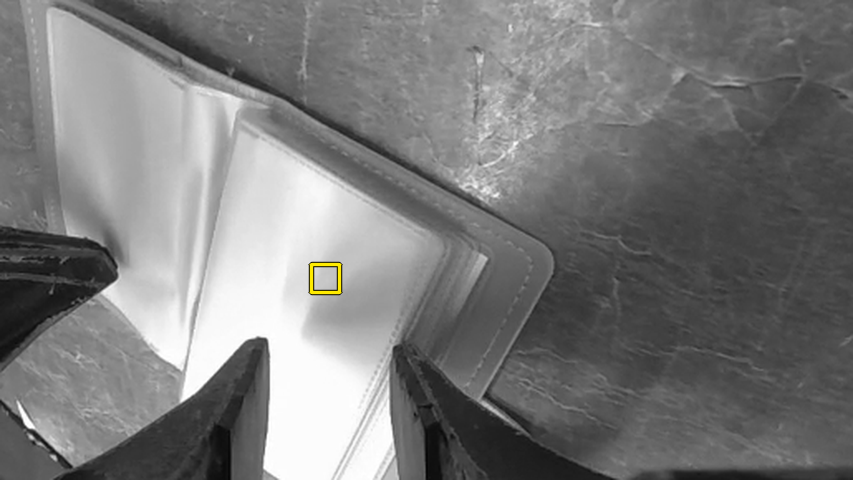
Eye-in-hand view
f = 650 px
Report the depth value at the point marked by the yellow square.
14.8 centimeters.
